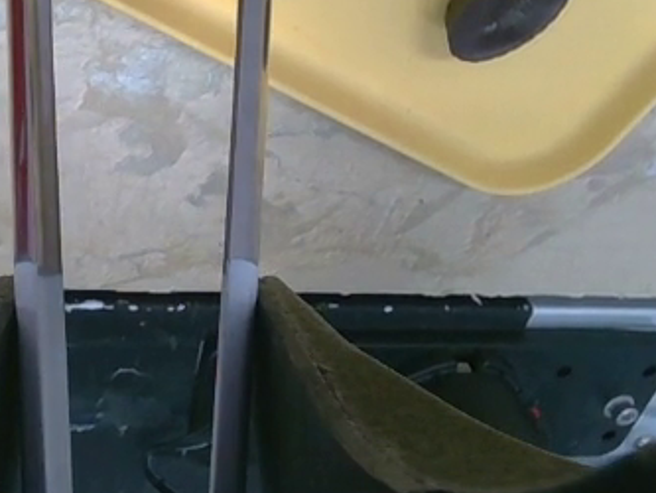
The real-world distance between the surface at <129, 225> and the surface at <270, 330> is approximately 175 millimeters.
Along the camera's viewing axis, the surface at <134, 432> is 340 millimeters out.
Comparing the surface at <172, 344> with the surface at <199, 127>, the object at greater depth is the surface at <172, 344>.
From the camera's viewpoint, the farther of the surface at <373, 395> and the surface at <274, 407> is the surface at <274, 407>.
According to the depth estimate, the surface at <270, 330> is 122 millimeters from the camera.
